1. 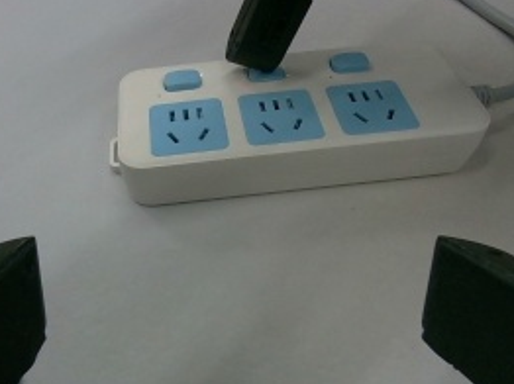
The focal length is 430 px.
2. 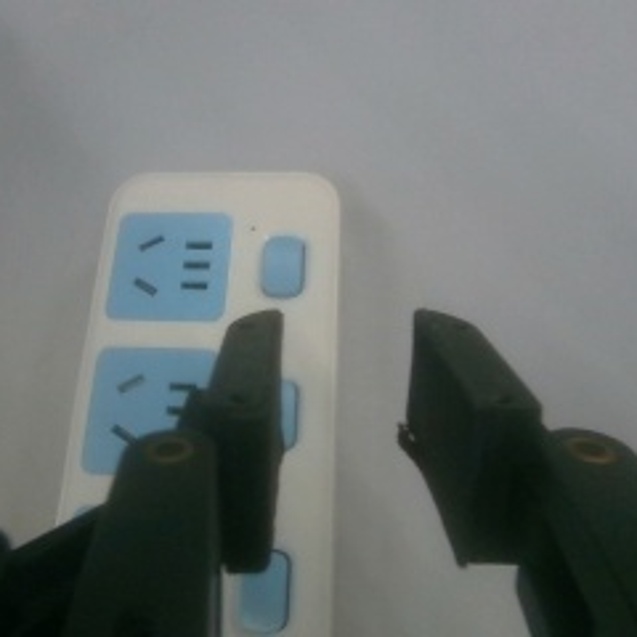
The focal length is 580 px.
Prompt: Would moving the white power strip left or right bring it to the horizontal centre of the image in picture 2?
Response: right

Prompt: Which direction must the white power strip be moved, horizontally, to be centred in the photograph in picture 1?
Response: left

